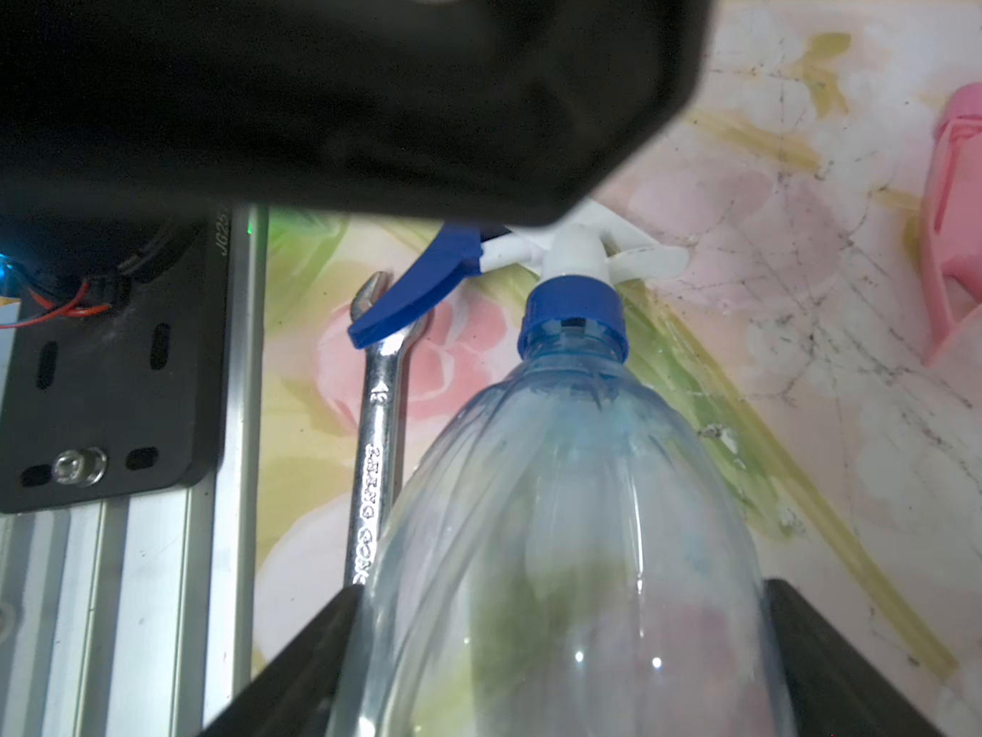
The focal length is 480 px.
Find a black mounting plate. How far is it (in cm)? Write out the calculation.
Position in the image: (101, 376)
Endpoints: (10, 361), (223, 371)
Span in pixels = √((223 − 10)² + (371 − 361)²) = 213 px
True span ≈ 7.3 cm
Distance from the camera = focal length × true span ÷ span in pixels = 480 × 7.3 ÷ 213 = 16.5 cm
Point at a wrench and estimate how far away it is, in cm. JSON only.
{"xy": [374, 466], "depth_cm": 15.6}
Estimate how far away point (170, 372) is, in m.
0.163
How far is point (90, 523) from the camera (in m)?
0.160
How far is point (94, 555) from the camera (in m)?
0.158
